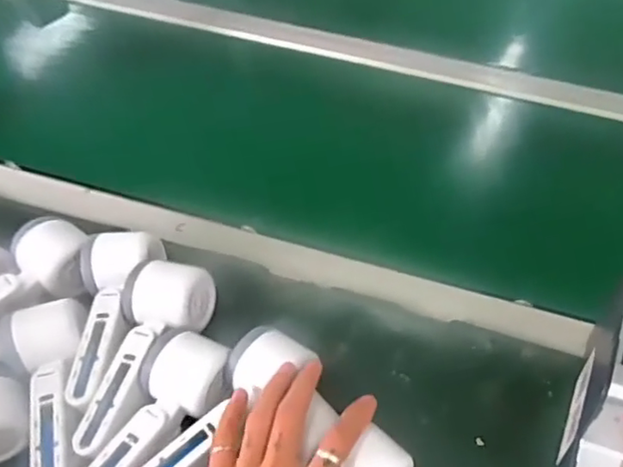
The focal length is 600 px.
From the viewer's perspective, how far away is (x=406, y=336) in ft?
1.700

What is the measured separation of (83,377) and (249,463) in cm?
16.8

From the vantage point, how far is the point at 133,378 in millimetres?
482

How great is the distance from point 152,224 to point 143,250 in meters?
0.096

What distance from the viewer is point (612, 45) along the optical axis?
3.497ft

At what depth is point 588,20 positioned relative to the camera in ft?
3.539

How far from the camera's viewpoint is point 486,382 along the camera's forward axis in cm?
48.1

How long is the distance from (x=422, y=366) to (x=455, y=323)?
5.1 centimetres

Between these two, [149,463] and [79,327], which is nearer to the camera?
[149,463]

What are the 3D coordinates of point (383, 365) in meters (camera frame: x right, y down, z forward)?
(0.062, 0.113, 0.503)

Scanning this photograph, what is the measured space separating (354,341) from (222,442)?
0.152 meters

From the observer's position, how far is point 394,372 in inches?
19.59

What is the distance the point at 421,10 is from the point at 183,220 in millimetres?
847

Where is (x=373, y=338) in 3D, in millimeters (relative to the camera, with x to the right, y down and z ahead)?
(56, 93, 521)

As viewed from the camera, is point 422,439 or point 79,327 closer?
point 422,439

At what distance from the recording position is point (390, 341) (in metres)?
0.518

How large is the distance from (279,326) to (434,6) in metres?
0.957

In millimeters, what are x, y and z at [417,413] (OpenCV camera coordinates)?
(86, 147, 471)

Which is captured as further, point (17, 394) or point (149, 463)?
point (17, 394)

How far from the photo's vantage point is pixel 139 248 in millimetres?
555

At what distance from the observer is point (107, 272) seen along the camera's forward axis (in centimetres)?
55.3
